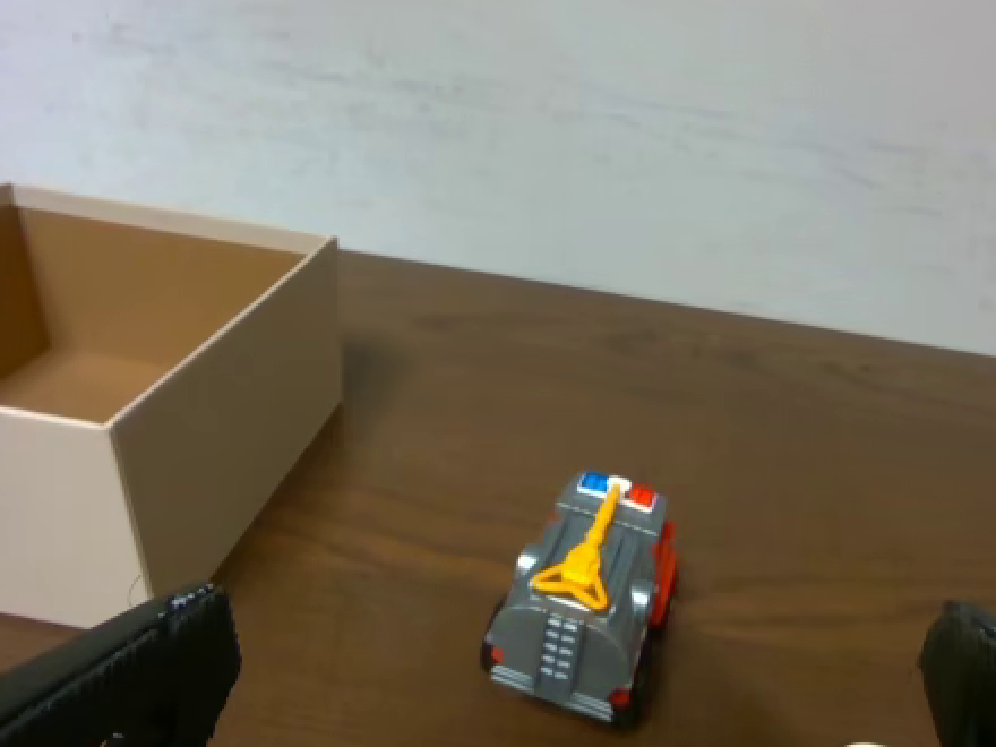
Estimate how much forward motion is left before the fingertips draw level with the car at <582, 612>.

11.4cm ahead.

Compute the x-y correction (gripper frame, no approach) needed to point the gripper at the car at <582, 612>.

Move 0.3cm to the right and 9.6cm down.

